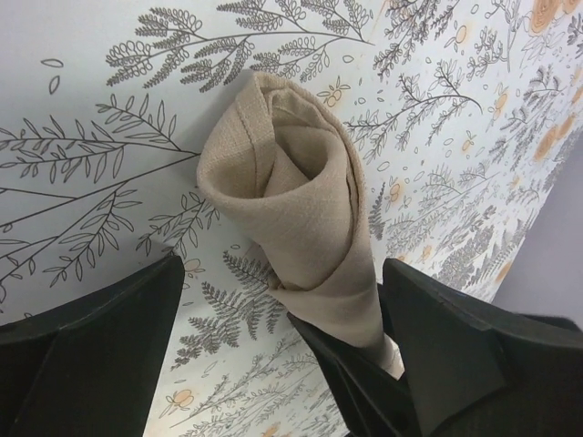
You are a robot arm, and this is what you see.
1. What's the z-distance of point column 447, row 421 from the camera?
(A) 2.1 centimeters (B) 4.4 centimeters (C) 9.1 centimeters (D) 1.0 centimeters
C
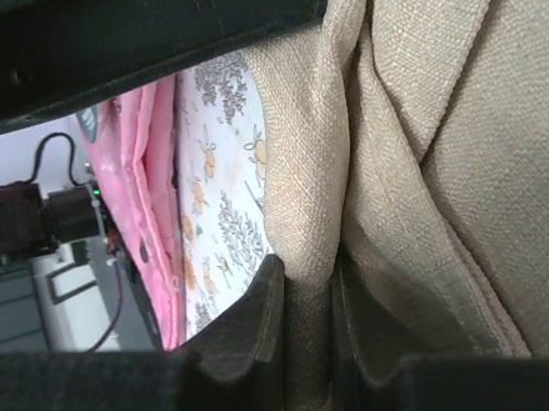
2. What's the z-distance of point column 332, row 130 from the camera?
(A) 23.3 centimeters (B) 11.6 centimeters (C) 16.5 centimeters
B
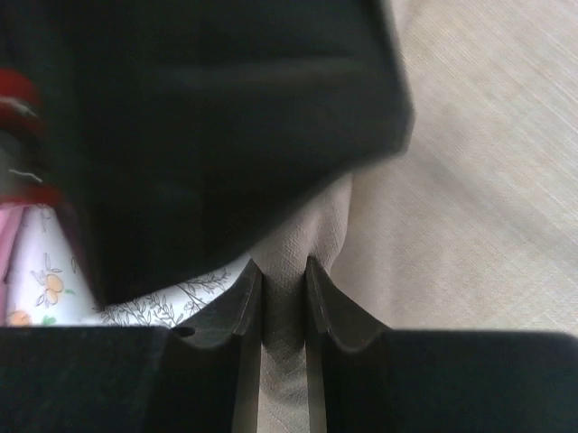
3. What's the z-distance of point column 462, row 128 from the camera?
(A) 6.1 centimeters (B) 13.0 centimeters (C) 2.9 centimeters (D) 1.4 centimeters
B
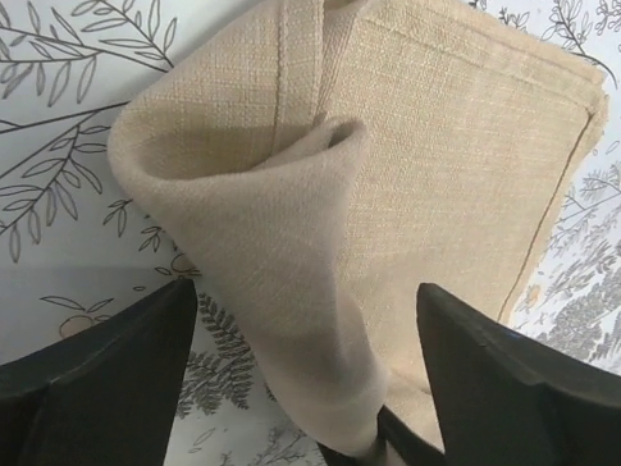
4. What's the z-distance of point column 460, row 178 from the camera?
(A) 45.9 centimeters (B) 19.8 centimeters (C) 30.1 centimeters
B
